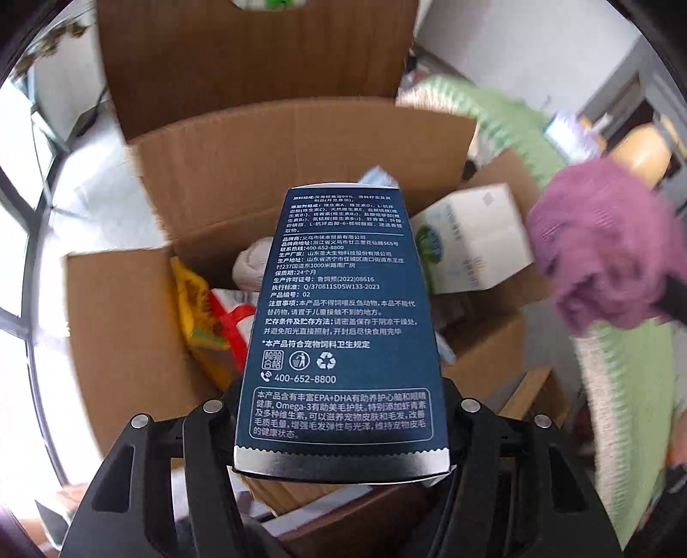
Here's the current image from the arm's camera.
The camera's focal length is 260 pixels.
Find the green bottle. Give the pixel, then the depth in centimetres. The camera can't see the green bottle from here.
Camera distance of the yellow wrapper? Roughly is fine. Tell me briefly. About 17 cm from the camera.
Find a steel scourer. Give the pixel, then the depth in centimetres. This image doesn't seem to have a steel scourer in it.
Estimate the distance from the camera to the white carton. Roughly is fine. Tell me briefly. Close to 18 cm.
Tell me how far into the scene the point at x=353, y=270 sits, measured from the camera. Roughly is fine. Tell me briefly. About 10 cm from the camera.
